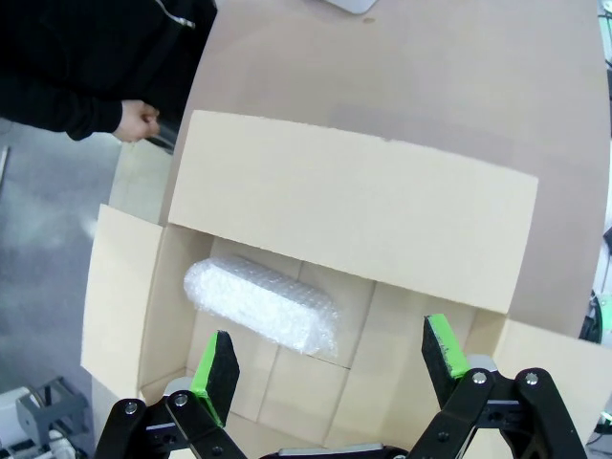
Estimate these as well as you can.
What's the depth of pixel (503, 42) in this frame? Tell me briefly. It's 35.4 centimeters away.
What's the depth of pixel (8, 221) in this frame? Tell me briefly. It's 193.9 centimeters away.
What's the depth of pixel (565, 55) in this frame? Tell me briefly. It's 32.9 centimeters away.
